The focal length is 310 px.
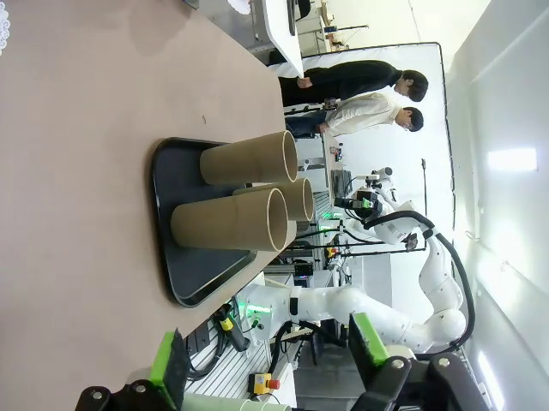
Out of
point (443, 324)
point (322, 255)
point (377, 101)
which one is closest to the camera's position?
point (443, 324)

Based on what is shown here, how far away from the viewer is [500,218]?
2.668 meters

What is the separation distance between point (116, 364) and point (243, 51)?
700 mm

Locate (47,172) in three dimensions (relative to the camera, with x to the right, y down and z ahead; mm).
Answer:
(-222, -36, 247)

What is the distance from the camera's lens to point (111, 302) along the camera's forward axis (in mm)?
321

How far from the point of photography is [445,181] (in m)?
3.344

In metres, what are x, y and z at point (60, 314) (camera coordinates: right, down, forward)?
(-0.216, 0.108, 0.250)

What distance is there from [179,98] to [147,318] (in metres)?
0.335

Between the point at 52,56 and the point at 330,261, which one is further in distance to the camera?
the point at 330,261

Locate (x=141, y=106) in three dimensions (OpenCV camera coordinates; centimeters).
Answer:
(-17.8, -13.9, 38.0)

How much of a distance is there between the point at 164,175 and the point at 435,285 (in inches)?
36.69

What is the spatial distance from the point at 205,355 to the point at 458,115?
3910mm

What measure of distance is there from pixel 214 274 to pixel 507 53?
317.3cm

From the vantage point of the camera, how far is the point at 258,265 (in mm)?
752

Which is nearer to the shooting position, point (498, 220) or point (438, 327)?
point (438, 327)

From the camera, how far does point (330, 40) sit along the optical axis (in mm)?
3463

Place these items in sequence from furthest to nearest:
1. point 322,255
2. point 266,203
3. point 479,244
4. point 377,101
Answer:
point 479,244 → point 322,255 → point 377,101 → point 266,203

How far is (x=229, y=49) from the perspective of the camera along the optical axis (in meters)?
0.621

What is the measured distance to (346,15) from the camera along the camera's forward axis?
346.3 cm

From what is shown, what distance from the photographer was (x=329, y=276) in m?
2.562

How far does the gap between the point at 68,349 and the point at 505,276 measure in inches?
136.28

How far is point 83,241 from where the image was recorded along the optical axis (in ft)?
0.955

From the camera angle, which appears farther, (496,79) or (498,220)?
(498,220)
